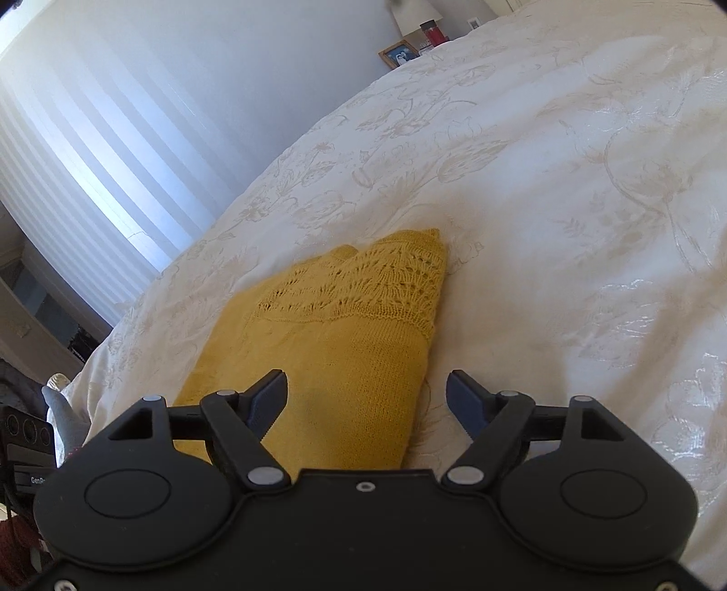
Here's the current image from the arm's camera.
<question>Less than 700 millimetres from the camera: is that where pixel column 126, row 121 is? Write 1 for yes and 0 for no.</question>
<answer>0</answer>
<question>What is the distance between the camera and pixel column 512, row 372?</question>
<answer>The depth is 5.5 inches.</answer>
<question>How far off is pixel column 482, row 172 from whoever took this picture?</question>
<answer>I'd estimate 9.2 inches.</answer>
